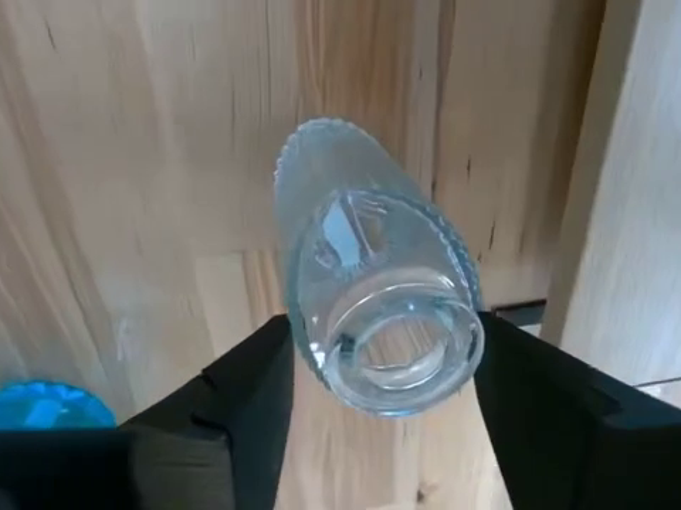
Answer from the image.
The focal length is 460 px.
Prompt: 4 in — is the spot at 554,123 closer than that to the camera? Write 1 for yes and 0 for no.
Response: 0

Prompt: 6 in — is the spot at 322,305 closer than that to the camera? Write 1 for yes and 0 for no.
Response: 1

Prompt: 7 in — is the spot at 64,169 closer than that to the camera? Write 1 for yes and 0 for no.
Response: 1

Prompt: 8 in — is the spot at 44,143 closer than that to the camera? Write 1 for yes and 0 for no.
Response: 1

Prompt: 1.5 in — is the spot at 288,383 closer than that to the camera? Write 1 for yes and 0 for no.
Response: 0

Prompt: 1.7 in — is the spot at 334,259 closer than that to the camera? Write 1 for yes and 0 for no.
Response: 0

